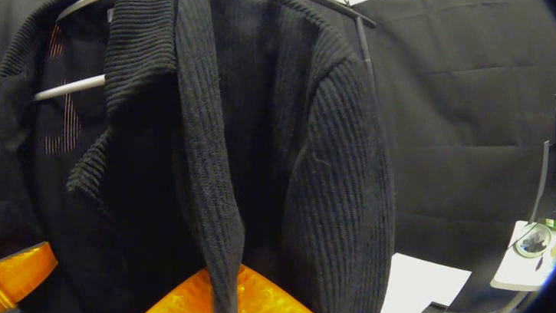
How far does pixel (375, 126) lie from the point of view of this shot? 5 inches.
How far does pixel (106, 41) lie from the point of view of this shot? 6 inches.
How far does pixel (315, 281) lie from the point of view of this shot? 4 inches.
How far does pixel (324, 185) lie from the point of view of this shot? 4 inches.
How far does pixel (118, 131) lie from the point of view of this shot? 4 inches.
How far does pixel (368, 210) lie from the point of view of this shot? 4 inches.
